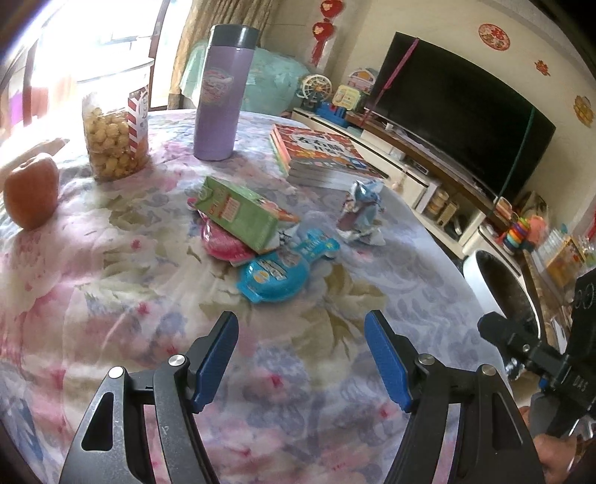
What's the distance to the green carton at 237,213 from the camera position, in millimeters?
180 mm.
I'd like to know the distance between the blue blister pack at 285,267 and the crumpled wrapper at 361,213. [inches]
4.4 in.
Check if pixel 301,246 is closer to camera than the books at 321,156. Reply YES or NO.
YES.
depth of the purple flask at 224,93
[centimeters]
21.4 cm.
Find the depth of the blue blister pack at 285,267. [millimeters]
182 mm.
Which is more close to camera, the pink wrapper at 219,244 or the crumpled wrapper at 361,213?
The pink wrapper.
